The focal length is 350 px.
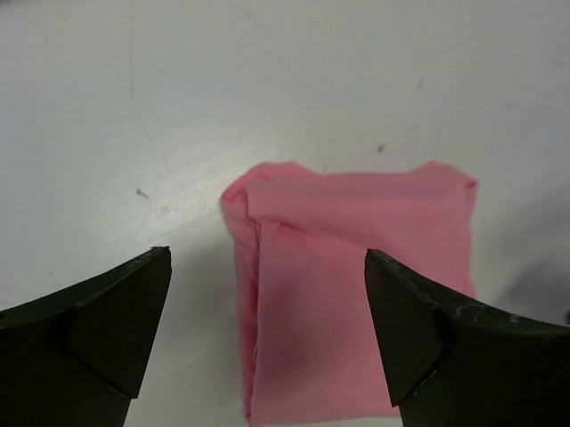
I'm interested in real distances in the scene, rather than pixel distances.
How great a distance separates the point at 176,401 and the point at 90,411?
0.679ft

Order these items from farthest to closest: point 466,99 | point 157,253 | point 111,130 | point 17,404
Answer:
1. point 466,99
2. point 111,130
3. point 157,253
4. point 17,404

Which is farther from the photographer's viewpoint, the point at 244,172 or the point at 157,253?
the point at 244,172

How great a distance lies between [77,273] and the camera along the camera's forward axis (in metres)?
0.261

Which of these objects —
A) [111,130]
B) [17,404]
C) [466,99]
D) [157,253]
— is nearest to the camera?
[17,404]

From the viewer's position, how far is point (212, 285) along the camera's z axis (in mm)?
280

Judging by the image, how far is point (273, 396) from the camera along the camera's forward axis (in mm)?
281

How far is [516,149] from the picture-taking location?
33.7 cm

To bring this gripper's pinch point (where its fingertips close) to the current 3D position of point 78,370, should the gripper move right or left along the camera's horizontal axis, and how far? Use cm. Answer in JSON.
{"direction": "left", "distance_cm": 4.3}

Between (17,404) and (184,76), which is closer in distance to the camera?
(17,404)

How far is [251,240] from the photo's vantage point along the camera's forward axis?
28.5cm

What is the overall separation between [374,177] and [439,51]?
5.52 inches

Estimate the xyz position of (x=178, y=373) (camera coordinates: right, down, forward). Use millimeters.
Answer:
(-78, 123, 273)

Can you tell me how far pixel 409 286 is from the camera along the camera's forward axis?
0.327ft

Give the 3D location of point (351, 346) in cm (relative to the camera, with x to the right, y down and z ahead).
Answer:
(6.2, 11.0, 29.5)

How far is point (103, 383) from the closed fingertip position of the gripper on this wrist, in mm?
75

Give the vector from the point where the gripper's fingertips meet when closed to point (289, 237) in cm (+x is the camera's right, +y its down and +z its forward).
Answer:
(1.5, 0.1, 13.8)

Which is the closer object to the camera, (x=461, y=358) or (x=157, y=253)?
(x=461, y=358)

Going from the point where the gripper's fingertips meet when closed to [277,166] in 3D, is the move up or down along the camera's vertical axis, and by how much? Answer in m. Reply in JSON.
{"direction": "up", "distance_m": 0.058}

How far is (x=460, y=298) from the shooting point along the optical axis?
0.299 feet

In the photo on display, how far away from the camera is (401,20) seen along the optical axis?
31.8cm

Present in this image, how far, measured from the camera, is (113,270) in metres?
0.115

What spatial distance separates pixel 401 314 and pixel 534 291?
318 millimetres

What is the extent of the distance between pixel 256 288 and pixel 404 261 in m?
0.125

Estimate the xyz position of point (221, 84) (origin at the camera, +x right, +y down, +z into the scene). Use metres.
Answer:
(-0.047, -0.109, 0.285)

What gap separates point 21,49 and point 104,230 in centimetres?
14.8

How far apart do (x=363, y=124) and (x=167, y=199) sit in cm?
17.9
